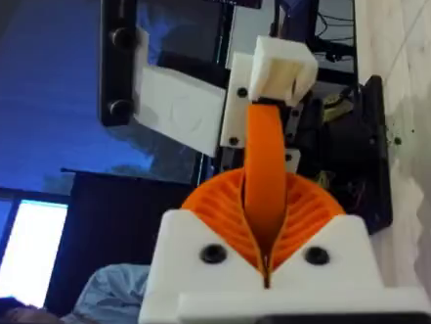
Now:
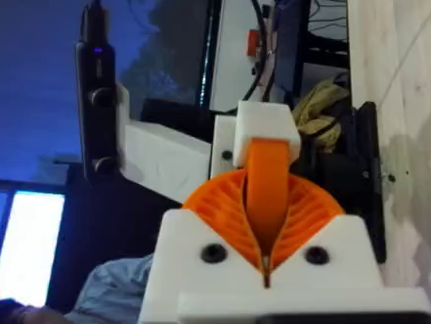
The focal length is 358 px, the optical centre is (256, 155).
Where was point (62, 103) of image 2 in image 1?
[71, 113]
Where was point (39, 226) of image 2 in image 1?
[42, 234]
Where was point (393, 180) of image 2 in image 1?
[399, 143]
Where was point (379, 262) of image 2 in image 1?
[385, 226]
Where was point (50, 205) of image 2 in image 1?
[53, 214]
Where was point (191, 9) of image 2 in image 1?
[201, 26]
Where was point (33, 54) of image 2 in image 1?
[47, 65]
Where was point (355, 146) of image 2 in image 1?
[361, 119]
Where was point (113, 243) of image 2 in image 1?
[115, 251]
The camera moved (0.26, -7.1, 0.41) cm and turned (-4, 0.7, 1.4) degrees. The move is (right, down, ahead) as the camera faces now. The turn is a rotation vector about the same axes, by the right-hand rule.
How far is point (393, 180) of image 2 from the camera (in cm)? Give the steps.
In image 1: (399, 143)
Lens distortion: small
With the camera's turn undone = (399, 143) rotated by (4, -0.7, -1.4) degrees = (394, 115)
Parallax in y = 115 − 180 = -65 px
Pixels from centre = 115 − 155 = -40 px
Depth = (focal length × move down − pixels from centre × move ahead) / parallax = (358 × (-7.1) − (-40) × 0.41) / (-65) = (-2541.8 − (-16.4)) / (-65) = -2525.4 / (-65) = 38.9 cm
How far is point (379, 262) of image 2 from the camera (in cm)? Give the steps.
In image 1: (385, 226)
Lens distortion: small
With the camera's turn undone = (385, 226) rotated by (4, -0.7, -1.4) degrees = (380, 197)
Parallax in y = 197 − 262 = -65 px
Pixels from centre = 197 − 155 = 42 px
Depth = (focal length × move down − pixels from centre × move ahead) / parallax = (358 × (-7.1) − 42 × 0.41) / (-65) = (-2541.8 − 17.22) / (-65) = -2559.02 / (-65) = 39.4 cm
